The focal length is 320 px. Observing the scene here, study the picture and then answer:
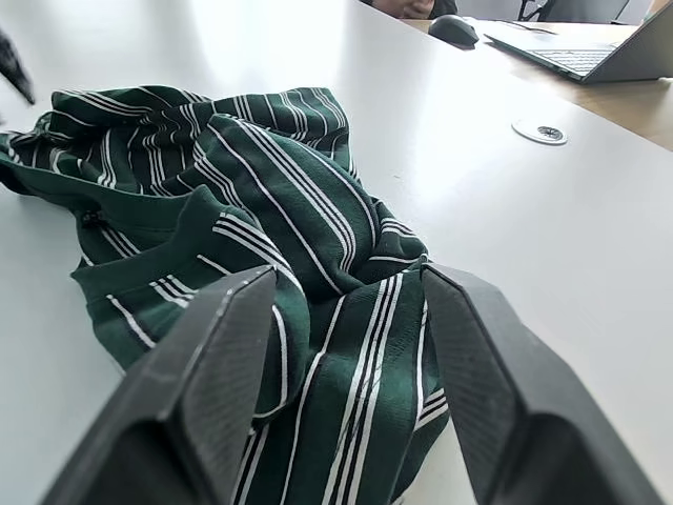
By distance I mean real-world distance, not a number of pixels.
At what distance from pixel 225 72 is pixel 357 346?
1.278 feet

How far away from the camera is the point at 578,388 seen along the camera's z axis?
0.054 m

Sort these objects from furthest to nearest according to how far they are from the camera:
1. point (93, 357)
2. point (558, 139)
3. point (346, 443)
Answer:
point (558, 139) > point (93, 357) > point (346, 443)

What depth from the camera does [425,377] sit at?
0.404ft

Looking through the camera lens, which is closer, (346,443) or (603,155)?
(346,443)

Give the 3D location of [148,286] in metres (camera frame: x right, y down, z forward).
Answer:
(-0.087, 0.010, 0.145)

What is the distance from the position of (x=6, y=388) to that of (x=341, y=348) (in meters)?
0.154

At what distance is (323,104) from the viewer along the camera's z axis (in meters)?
0.257

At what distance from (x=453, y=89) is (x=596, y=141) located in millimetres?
169

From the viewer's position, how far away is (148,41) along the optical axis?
0.433 m

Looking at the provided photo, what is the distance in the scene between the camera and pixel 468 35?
56.3 cm

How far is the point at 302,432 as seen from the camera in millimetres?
115

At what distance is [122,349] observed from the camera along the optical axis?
0.430 feet

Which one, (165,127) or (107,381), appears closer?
(107,381)

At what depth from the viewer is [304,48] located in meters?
0.457

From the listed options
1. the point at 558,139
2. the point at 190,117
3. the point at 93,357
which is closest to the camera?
the point at 93,357

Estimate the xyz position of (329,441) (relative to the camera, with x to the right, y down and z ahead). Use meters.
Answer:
(-0.004, 0.062, 0.112)

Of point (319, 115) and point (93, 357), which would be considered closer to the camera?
point (93, 357)

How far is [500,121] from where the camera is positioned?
1.153 ft

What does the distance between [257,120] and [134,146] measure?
9.5 cm

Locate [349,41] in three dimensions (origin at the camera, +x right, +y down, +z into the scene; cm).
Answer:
(1.4, -34.6, 49.5)

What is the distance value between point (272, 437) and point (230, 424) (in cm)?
5.6

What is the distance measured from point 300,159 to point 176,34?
1.471ft
